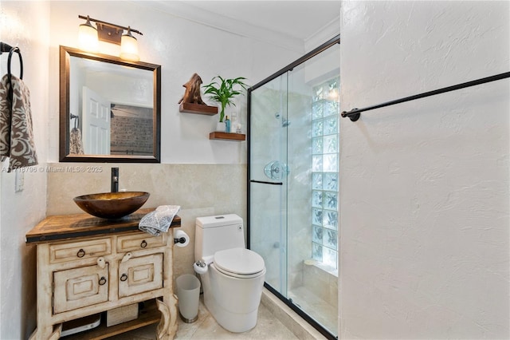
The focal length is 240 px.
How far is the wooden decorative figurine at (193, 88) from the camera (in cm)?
201.2
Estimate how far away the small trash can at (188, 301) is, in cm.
178.6
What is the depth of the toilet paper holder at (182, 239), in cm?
173.0
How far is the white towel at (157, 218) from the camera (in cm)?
146.7
